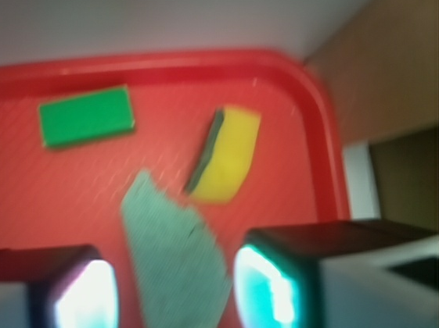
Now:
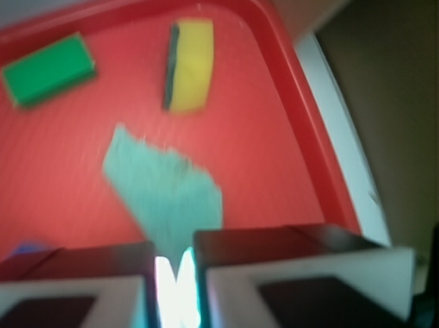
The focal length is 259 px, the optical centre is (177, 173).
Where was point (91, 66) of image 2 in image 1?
[131, 125]
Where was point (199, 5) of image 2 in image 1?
[255, 79]
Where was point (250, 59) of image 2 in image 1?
[293, 150]
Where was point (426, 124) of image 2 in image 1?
out of view
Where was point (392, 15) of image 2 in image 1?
out of view
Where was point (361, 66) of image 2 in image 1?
[407, 187]
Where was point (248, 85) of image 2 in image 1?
[285, 176]
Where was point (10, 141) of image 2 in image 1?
[30, 176]
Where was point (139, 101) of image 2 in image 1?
[170, 167]
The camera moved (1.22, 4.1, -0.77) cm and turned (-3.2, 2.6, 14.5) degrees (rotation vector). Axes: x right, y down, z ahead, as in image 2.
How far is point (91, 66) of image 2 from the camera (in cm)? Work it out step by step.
Same point in image 1: (131, 125)
Lens distortion: small
Corrected for the turn = (131, 125) rotated by (3.2, -2.6, -14.5) degrees = (106, 124)
Shift in y = 124 - 66 = 58 px
Pixels from centre = 124 - 173 = -49 px
Depth = (focal length · move down - pixels from centre · move ahead) / shift = (259 · 4.1 - (-49) · (-0.77)) / 58 = (1061.9 - 37.73) / 58 = 1024.17 / 58 = 17.7 cm
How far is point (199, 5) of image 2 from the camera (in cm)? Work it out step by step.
Same point in image 1: (255, 79)
Lens distortion: too large to triangulate
Estimated depth ≈ 19.5 cm
